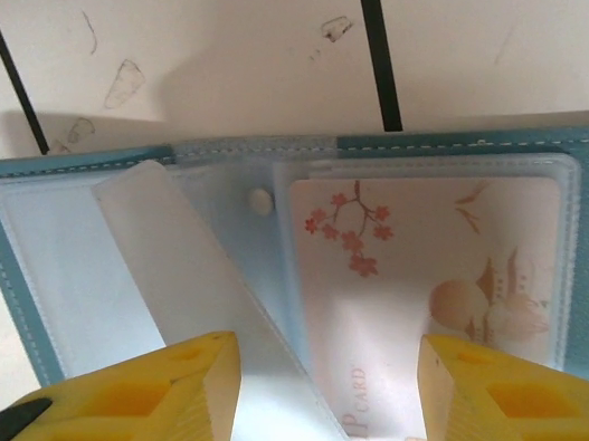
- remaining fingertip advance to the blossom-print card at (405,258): 1.0 centimeters.
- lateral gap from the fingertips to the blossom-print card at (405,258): Right: 1.6 centimeters.
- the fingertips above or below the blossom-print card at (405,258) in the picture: Below.
